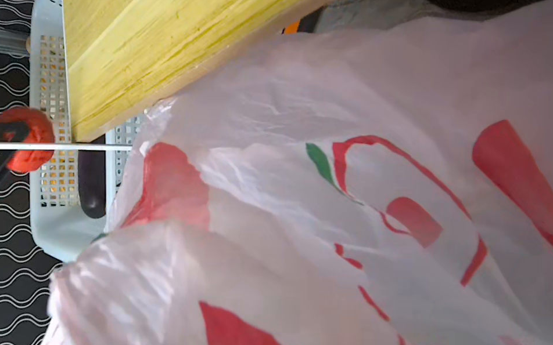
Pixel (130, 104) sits 8.5 in from the camera.
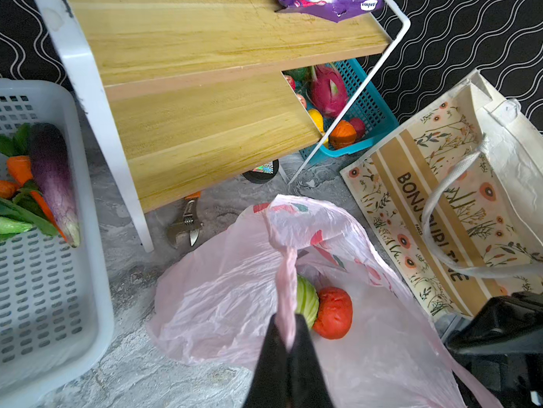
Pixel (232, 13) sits 7.7 in from the camera.
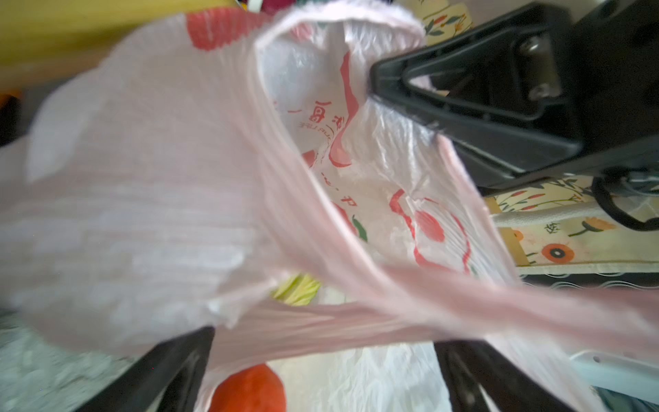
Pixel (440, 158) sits 4.1 in from the camera.
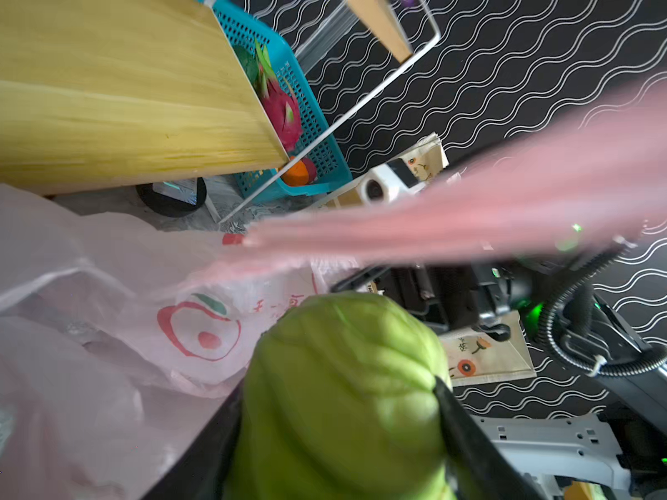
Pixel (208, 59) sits 11.4 in from the camera.
